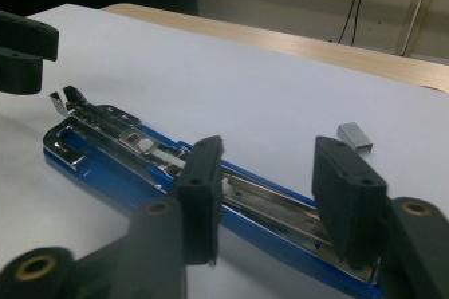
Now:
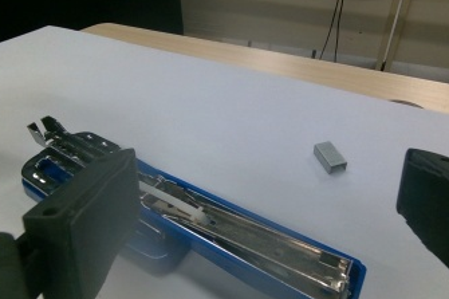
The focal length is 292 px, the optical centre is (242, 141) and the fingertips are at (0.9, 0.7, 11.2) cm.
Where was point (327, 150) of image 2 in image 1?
[352, 131]
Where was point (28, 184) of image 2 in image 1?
[50, 153]
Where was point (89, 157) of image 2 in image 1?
[110, 127]
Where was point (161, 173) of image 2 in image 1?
[183, 144]
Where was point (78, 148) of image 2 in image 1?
[99, 119]
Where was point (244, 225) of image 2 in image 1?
[271, 197]
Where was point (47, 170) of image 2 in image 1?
[68, 140]
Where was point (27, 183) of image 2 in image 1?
[49, 152]
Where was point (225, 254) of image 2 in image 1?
[252, 225]
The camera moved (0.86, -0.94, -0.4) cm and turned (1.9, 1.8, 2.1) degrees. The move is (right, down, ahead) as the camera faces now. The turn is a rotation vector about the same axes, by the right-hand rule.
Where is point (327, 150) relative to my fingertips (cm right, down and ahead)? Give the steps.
In image 1: (352, 131)
Lens distortion: small
Without the rotation = (352, 131) rotated by (-1.9, -1.8, -2.1) degrees = (341, 137)
Parallax in x = 341 − 327 = 14 px
Pixels from centre = 341 − 242 = 99 px
Depth = (focal length × move right − pixels from centre × move ahead) ÷ parallax = (292 × 0.86 − 99 × (-0.4)) ÷ 14 = (251.12 − (-39.6)) ÷ 14 = 290.72 ÷ 14 = 20.8 cm
Right of the camera = (x − centre x) × depth ÷ focal length = (327 − 242) × 20.8 ÷ 292 = 6.1 cm
Down from the camera = (y − centre y) × depth ÷ focal length = (150 − 141) × 20.8 ÷ 292 = 0.6 cm
Offset = (right, down, depth) − fingertips = (6.1, 0.6, 20.8) − (0.9, 0.7, 11.2) = (5.2, -0.1, 9.6) cm
Is that point where the fingertips would close? no
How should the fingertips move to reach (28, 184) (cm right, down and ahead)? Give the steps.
In image 1: (50, 153)
Lens distortion: small
Without the rotation = (50, 153) rotated by (-1.9, -1.8, -2.1) degrees = (37, 170)
Parallax in y = 170 − 184 = -14 px
Pixels from centre = 170 − 141 = 29 px
Depth = (focal length × move down − pixels from centre × move ahead) ÷ parallax = (292 × (-0.94) − 29 × (-0.4)) ÷ (-14) = (-274.48 − (-11.6)) ÷ (-14) = -262.88 ÷ (-14) = 18.8 cm
Right of the camera = (x − centre x) × depth ÷ focal length = (28 − 242) × 18.8 ÷ 292 = -13.8 cm
Down from the camera = (y − centre y) × depth ÷ focal length = (184 − 141) × 18.8 ÷ 292 = 2.8 cm
Offset = (right, down, depth) − fingertips = (-13.8, 2.8, 18.8) − (0.9, 0.7, 11.2) = (-14.7, 2.1, 7.6) cm
Is that point where the fingertips would close? no
